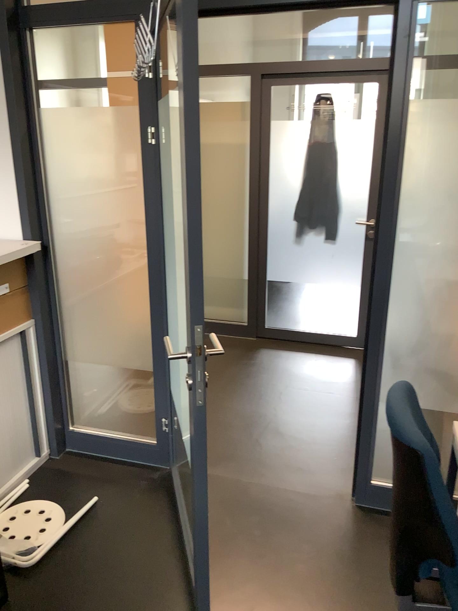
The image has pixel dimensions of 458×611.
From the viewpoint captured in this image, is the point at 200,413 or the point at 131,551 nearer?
the point at 200,413

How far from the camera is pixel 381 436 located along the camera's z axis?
2650 mm

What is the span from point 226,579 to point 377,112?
1857 mm

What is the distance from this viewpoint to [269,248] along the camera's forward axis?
13.4 feet

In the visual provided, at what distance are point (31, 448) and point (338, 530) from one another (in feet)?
5.03

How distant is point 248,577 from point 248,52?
339 cm

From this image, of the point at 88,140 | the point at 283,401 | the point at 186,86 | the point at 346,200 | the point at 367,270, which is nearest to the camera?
the point at 186,86

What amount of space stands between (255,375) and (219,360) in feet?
1.20

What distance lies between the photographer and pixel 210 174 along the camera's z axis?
414cm

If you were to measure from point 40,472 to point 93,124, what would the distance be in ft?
5.65

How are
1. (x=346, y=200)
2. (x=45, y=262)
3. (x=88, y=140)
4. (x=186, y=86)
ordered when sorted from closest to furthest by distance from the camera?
(x=186, y=86) → (x=88, y=140) → (x=45, y=262) → (x=346, y=200)

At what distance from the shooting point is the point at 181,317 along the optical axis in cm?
240

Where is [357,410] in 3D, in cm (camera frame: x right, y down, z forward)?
(58, 50, 227)

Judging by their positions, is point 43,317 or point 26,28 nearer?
point 26,28

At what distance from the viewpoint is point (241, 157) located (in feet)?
13.3

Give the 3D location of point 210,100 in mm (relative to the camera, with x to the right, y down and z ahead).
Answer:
(-144, -1581, 4043)

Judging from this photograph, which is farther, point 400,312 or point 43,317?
point 43,317

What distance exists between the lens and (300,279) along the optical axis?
4.09 metres

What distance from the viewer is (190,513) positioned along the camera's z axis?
5.33 ft

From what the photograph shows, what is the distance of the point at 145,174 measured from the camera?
2.23 metres

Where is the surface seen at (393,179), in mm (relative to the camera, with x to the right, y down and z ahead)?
(624, -451, 1913)

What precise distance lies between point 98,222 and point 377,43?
2.34 m

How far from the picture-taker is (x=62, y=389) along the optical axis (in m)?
2.65
